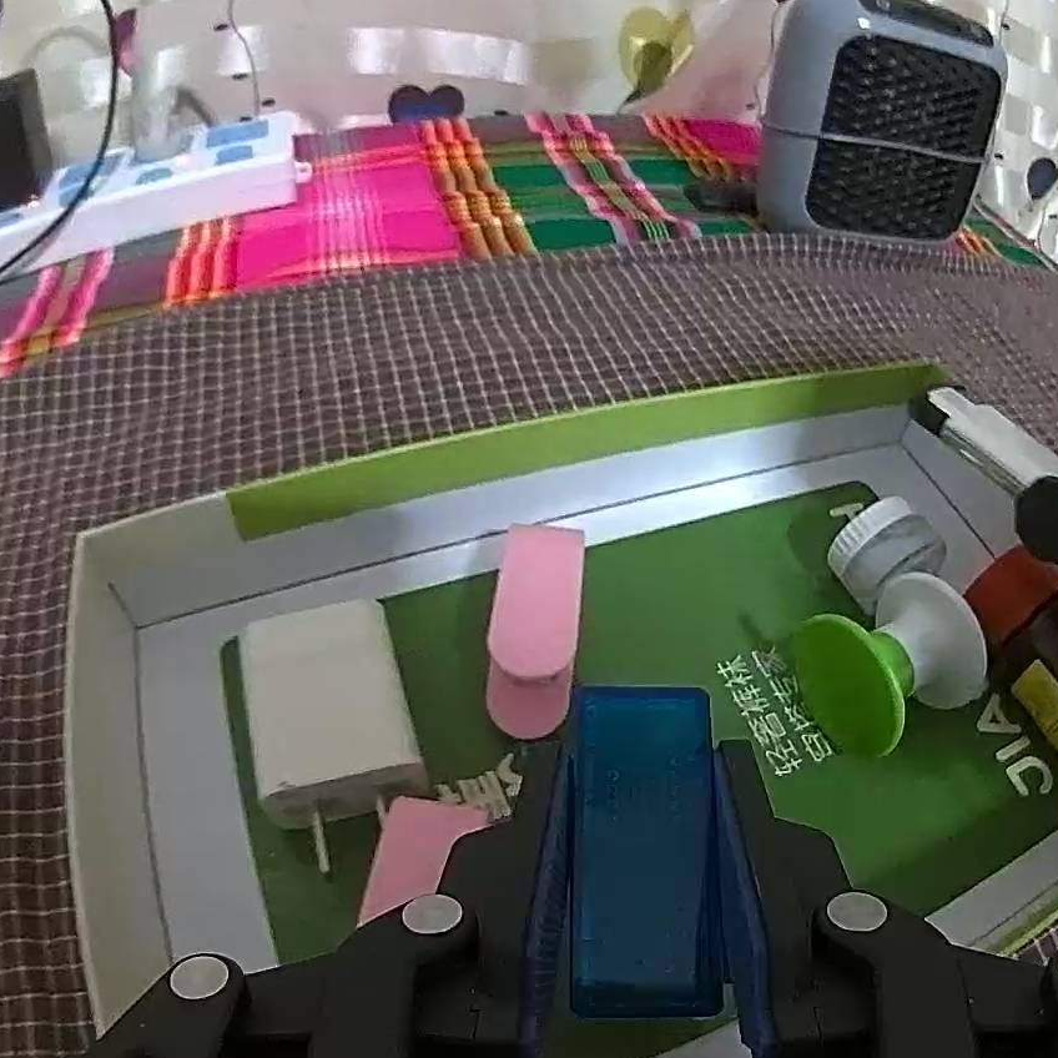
**Question:** longest dimension the pink clip at (534, 616)
Options: 201 mm | 97 mm | 46 mm | 22 mm
**Answer:** 46 mm

**Question:** Give me the width of the pink clip at (534, 616), please. (in millimetres)
**Answer:** 18 mm.

**Question:** ok so the translucent blue block at (645, 910) and the pink clip at (534, 616), which one is further away from the camera in this shot
Options: the pink clip | the translucent blue block
**Answer:** the pink clip

**Question:** Length of the straight line joining the pink clip at (534, 616) and the translucent blue block at (645, 910)?
Options: 32 mm | 68 mm
**Answer:** 68 mm

